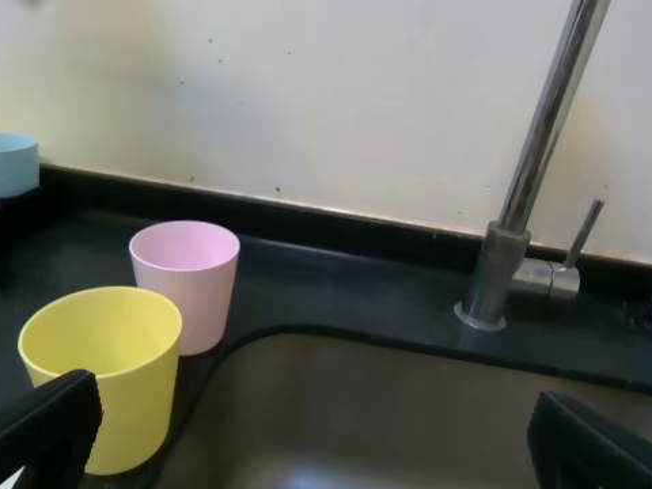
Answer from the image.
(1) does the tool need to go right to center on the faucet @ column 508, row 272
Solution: Yes
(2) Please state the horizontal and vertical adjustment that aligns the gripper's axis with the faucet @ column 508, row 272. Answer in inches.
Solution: In the end effector's frame, pointing the fingers straight at the faucet @ column 508, row 272 calls for a shift of 6.5 inches right and 4.9 inches down.
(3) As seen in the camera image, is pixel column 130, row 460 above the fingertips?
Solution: No.
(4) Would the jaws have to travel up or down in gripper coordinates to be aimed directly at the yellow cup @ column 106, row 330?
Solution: You'd move down.
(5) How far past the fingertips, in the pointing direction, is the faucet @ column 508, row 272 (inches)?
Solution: 10.4 inches or so.
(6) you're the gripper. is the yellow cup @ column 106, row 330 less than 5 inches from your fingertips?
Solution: No
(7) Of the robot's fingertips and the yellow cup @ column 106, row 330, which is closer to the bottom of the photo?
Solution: The robot's fingertips are nearer the bottom of the photo than the yellow cup @ column 106, row 330.
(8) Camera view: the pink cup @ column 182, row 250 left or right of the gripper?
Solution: I'd say left.
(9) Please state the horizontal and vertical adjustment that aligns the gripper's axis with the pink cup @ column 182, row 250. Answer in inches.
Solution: The gripper should go 4.1 inches left and 3.4 inches down.
